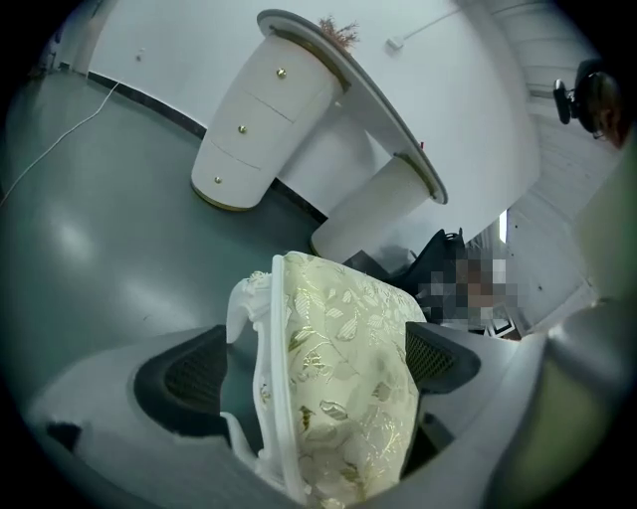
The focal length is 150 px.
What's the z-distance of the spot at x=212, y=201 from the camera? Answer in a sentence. The range from the camera to the spot at x=212, y=201 is 577 millimetres.
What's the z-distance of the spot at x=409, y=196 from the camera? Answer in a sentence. The range from the camera to the spot at x=409, y=196 is 626 millimetres.
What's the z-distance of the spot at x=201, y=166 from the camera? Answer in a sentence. The range from the camera to the spot at x=201, y=166 is 485 millimetres.
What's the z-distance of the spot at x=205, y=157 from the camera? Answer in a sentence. The range from the camera to the spot at x=205, y=157 is 462 millimetres.
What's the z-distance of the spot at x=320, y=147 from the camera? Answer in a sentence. The range from the camera to the spot at x=320, y=147 is 883 millimetres.
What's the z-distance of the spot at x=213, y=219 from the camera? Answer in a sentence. The range from the camera to the spot at x=213, y=219 is 571 millimetres.
